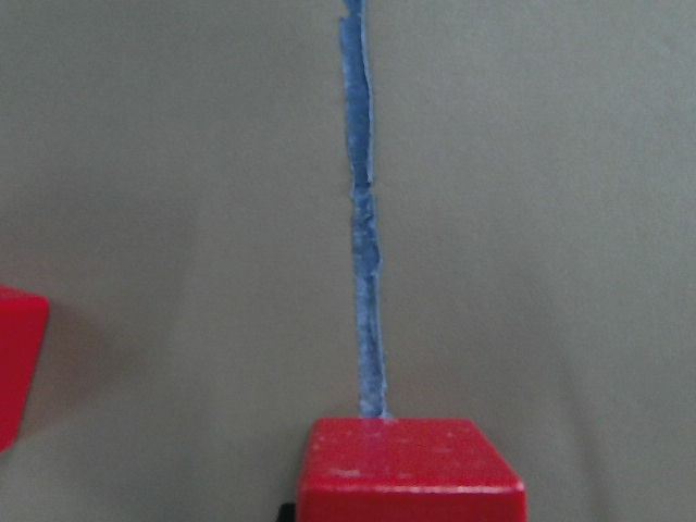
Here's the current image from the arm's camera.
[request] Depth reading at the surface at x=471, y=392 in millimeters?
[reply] ~161 mm
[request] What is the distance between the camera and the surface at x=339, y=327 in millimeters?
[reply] ~162 mm
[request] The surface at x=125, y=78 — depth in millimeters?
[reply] ~164 mm
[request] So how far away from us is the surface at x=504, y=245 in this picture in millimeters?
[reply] ~162 mm
